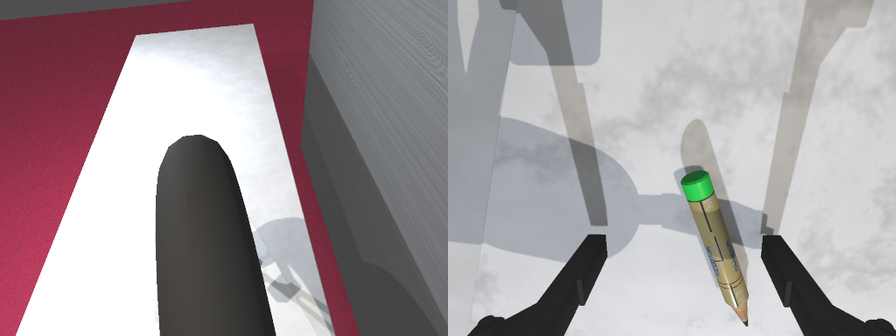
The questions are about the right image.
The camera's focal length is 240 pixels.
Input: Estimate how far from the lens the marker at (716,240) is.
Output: about 5.1 in
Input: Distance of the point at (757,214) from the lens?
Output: about 5.5 in
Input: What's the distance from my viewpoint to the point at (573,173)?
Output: about 5.4 in
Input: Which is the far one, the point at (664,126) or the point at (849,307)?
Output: the point at (849,307)
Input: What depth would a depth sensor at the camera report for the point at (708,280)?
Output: about 6.2 in
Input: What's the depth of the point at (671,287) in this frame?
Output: about 6.4 in
